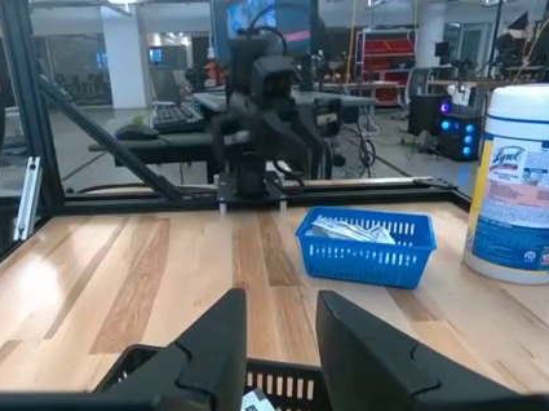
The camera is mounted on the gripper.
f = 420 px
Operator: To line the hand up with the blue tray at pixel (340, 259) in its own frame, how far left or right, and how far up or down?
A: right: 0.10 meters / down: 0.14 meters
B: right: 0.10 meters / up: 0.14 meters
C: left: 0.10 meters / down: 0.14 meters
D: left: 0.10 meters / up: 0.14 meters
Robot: A
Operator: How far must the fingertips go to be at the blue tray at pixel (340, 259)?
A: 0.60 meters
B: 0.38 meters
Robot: B
